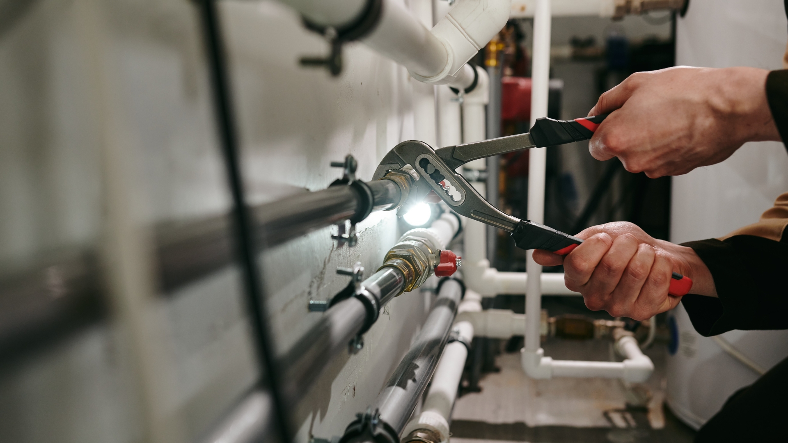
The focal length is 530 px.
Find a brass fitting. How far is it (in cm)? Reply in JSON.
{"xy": [412, 260], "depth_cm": 45.3}
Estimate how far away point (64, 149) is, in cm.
22.5
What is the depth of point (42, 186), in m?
0.22
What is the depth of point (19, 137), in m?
0.22
